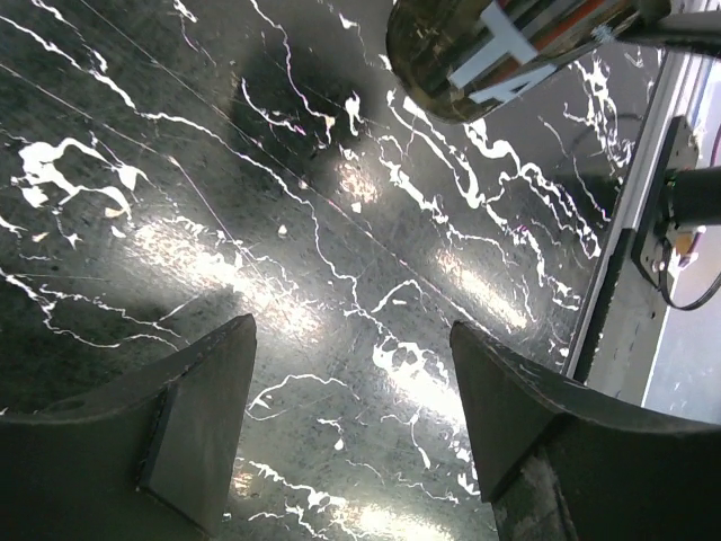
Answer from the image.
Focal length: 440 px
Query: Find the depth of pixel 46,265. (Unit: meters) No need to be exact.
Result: 0.17
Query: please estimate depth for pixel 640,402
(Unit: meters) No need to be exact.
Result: 0.48
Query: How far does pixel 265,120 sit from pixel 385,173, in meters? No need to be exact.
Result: 0.08
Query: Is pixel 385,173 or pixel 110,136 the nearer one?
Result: pixel 110,136
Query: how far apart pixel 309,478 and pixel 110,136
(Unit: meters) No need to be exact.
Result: 0.20
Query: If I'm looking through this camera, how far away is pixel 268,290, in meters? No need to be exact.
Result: 0.22
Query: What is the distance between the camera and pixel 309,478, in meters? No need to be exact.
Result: 0.24
